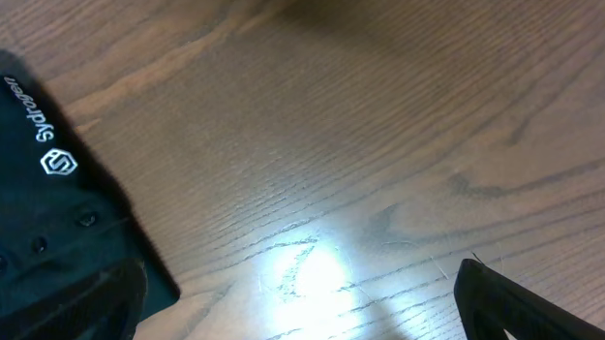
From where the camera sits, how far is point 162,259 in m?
0.285

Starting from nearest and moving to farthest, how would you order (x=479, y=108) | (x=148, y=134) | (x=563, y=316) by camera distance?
(x=563, y=316), (x=479, y=108), (x=148, y=134)

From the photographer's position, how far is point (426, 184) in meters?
0.256

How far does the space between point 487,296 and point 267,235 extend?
210 mm

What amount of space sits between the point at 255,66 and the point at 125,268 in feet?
0.658

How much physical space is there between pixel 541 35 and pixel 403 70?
0.340 feet

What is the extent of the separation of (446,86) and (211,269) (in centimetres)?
25.1

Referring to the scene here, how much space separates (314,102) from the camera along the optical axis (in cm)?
25.3

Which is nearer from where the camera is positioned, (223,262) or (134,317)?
(134,317)

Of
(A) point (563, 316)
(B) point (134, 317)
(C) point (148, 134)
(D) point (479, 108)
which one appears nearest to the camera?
(A) point (563, 316)

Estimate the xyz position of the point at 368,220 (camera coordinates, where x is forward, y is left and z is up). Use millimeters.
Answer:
(265, -55, -42)

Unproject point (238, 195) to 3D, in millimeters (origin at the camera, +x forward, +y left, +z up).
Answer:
(270, 55, -22)

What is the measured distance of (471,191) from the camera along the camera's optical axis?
25.4cm

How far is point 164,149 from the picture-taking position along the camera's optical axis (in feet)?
0.882

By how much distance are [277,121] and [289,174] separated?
0.045 m

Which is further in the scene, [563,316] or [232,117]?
[232,117]

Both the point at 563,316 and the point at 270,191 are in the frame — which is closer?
the point at 563,316

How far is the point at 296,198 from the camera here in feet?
0.874

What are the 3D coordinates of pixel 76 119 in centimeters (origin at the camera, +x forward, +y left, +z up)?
(27.1, 19.7, 4.4)

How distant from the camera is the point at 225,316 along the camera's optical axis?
28.9 cm

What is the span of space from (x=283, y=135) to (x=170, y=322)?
206 millimetres

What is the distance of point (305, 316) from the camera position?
0.283 m

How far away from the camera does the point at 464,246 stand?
0.262 meters
